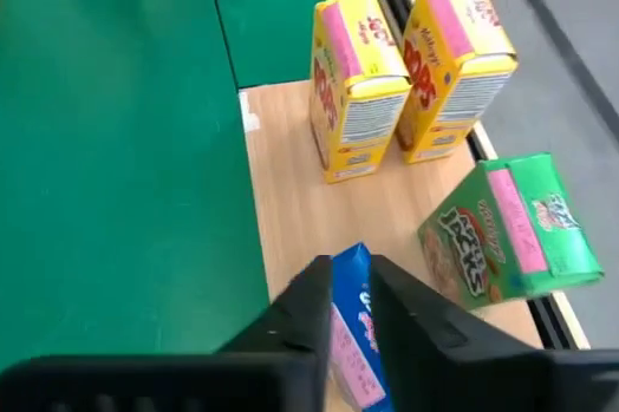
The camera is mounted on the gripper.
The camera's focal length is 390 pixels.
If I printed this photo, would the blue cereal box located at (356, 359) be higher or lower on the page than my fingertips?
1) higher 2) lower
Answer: 2
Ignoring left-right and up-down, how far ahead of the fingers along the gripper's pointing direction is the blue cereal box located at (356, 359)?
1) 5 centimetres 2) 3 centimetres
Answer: 2
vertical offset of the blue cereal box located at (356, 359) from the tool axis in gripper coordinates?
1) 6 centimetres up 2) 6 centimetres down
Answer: 2
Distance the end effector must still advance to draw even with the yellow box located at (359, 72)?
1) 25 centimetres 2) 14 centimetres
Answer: 2
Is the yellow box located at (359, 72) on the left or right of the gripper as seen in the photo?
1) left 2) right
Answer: 2
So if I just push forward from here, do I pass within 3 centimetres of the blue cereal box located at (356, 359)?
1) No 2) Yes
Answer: 1
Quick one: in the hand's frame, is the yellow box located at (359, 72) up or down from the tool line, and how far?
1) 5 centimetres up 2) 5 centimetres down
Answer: 1
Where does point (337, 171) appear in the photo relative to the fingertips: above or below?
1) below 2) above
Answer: 2
